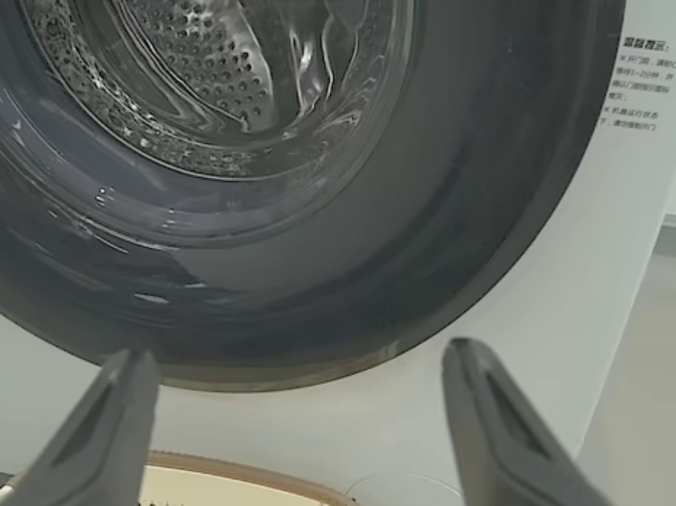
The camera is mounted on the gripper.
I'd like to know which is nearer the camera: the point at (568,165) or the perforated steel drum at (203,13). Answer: The point at (568,165), I think.
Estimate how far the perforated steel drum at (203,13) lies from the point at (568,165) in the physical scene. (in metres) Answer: Roughly 0.249 m.
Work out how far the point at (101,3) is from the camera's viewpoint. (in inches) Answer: I'd say 18.6 in.
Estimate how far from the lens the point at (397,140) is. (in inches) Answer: Roughly 16.1 in.
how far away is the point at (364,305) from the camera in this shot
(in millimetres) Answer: Roughly 433 mm.
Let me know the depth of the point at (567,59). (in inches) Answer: Estimated at 13.2 in.
